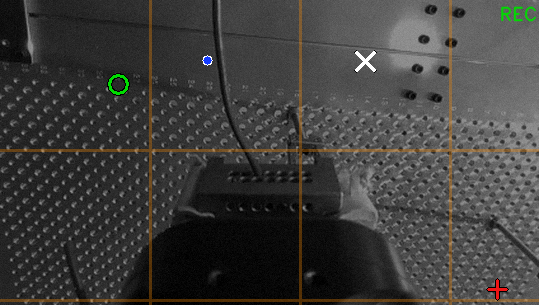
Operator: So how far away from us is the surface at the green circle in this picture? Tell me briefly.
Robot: Around 42.3 centimetres.
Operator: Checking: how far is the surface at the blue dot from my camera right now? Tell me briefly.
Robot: 41.5 centimetres or so.
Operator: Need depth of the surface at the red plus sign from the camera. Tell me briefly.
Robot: Looks like 53.9 centimetres.
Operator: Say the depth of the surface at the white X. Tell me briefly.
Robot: Close to 41.9 centimetres.
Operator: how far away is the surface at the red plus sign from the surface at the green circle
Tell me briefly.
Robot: roughly 57.0 centimetres
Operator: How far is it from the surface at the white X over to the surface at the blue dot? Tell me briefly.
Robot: Around 17.3 centimetres.
